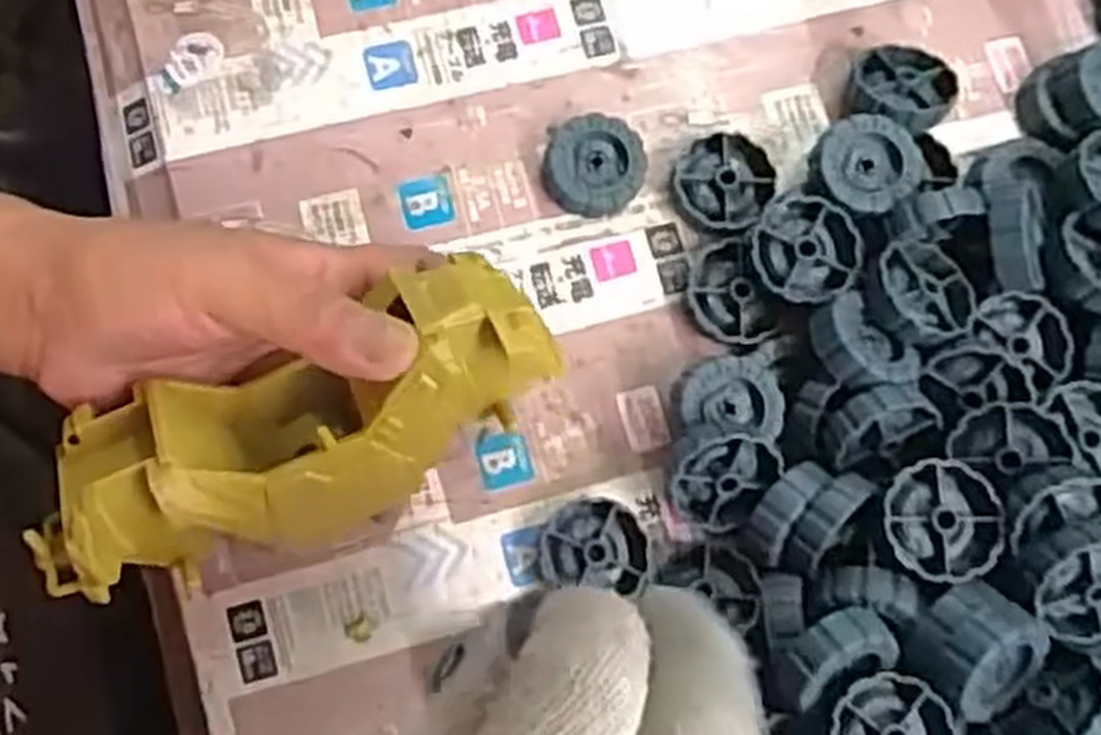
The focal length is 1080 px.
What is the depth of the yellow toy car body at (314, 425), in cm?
34.6
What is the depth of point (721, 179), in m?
0.413
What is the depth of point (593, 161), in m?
0.414
